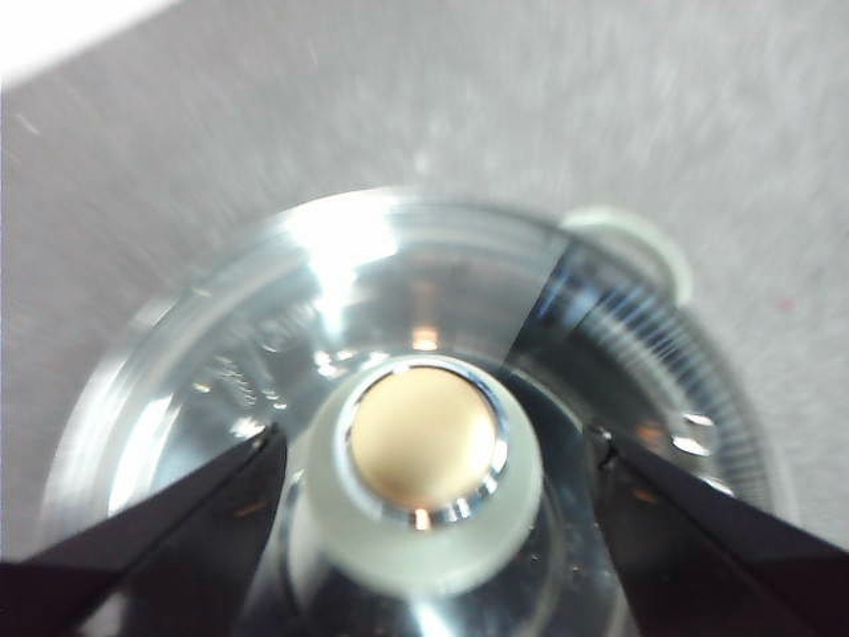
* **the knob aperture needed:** 3.9 cm
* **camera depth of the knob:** 15.5 cm
